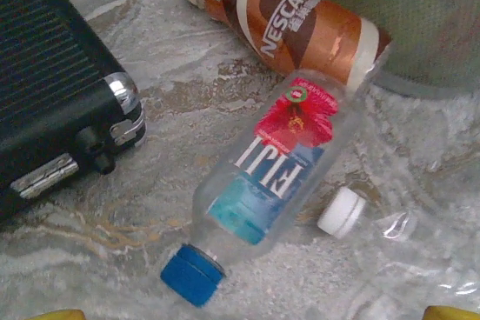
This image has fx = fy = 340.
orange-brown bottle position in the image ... (304, 30)
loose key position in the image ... not in view
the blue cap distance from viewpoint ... 18 cm
